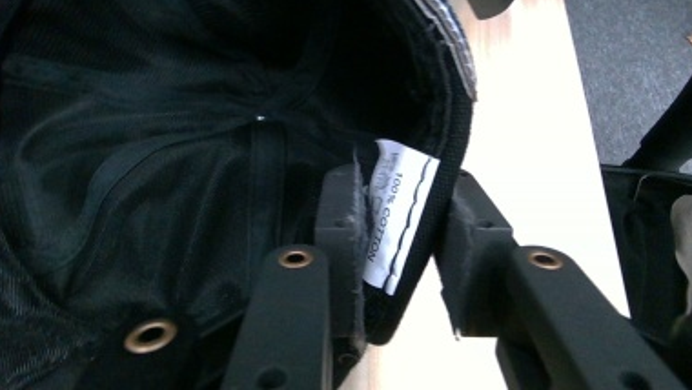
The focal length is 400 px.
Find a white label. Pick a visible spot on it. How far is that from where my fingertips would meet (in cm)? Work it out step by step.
Where the fingertips would meet: pixel (394, 197), depth ≈ 11.4 cm
White label: pixel (396, 212), depth ≈ 9.0 cm
Forward = object depth − fingertip depth = 9.0 − 11.4 = -2.4 cm
Right of the fingertips ≈ -0.2 cm
Down from the fingertips ≈ 0.2 cm
Straight-line distance = √(forward² + right² + down²) = √((-2.4)² + (-0.2)² + 0.2²) = 2.4 cm
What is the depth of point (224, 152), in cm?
17.9
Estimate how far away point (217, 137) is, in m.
0.181
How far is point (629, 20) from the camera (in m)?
1.048
